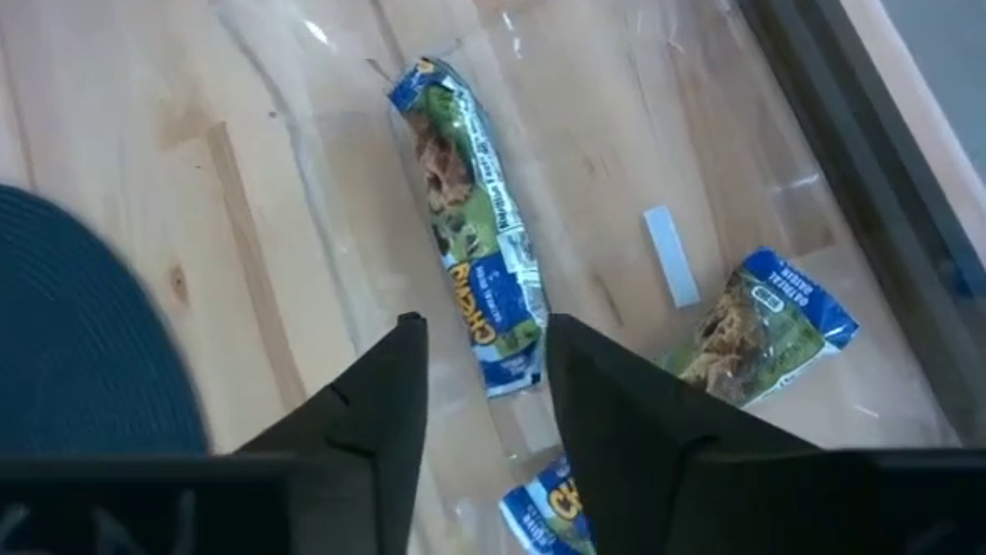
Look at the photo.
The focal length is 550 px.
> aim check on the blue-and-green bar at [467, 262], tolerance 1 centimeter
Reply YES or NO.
NO
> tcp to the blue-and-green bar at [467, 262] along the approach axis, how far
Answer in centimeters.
around 9.2 centimeters
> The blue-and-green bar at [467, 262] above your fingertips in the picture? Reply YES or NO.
YES
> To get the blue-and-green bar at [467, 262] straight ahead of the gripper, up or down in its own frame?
down
